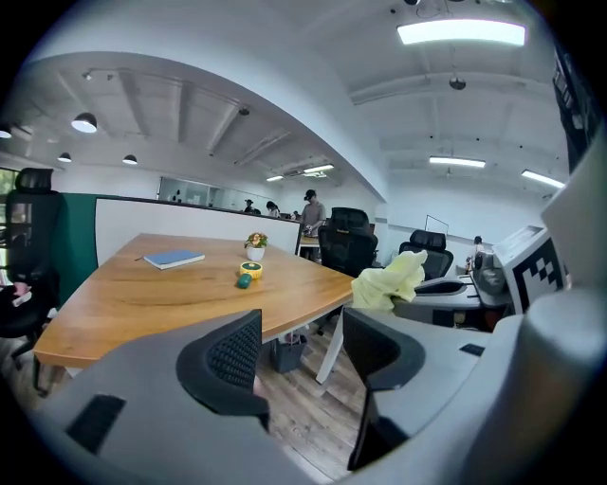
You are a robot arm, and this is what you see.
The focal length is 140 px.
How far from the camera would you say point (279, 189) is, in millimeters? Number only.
5905
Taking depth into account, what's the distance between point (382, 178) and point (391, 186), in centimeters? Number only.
80
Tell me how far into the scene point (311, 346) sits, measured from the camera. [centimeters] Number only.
111
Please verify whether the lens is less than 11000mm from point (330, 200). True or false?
True.
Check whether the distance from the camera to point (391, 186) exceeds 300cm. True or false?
True.
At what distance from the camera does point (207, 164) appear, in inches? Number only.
175
